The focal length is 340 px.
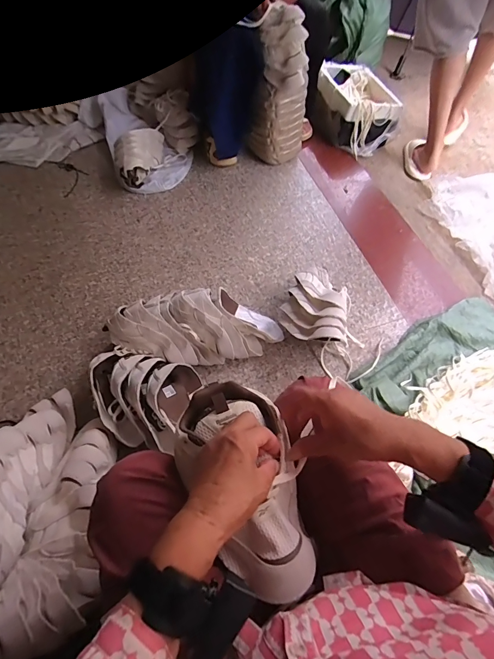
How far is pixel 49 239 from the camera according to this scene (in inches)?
45.56

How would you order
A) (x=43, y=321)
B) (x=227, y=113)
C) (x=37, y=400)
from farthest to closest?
(x=227, y=113) > (x=43, y=321) > (x=37, y=400)

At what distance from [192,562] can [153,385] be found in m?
0.546

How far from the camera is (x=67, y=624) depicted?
0.540 meters

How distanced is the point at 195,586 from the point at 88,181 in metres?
1.412

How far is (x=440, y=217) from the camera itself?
1.273 m

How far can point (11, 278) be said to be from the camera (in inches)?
42.53

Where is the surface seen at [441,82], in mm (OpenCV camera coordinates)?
(698, -885, 1219)

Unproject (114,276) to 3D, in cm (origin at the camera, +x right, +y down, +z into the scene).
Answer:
(-42.0, -16.9, 108.7)

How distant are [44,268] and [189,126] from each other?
0.779m

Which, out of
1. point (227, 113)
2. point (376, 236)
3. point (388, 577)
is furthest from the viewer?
point (376, 236)

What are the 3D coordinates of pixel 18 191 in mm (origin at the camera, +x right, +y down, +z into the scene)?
(-856, -518, 1276)

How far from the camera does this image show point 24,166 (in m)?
1.343

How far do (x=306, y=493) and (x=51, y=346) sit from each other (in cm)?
82.2

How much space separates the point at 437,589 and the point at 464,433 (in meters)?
0.534

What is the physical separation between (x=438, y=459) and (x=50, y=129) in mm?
1792

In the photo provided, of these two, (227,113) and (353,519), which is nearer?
(353,519)

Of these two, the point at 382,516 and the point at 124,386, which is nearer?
the point at 382,516

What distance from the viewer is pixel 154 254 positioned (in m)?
1.131

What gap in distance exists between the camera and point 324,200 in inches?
49.92

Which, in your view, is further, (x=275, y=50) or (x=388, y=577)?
(x=275, y=50)

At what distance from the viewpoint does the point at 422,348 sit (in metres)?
0.948

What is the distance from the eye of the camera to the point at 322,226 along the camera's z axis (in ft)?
3.979
